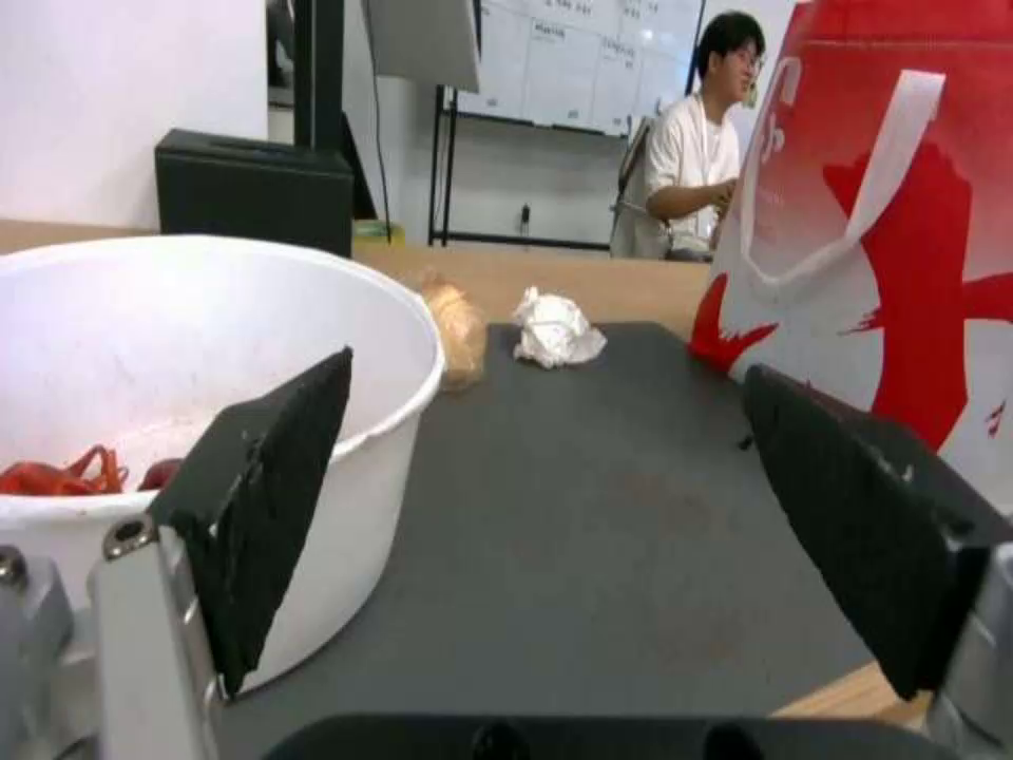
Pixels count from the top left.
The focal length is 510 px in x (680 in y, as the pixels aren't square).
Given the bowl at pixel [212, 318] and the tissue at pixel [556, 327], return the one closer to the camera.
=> the bowl
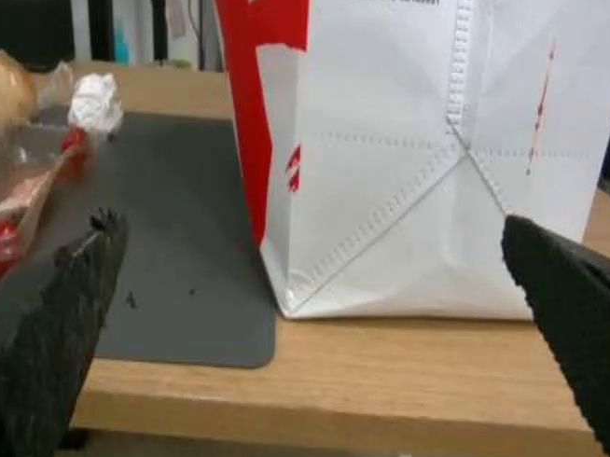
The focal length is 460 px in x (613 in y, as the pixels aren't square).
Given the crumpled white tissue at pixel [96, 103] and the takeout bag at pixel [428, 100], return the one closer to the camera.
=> the takeout bag
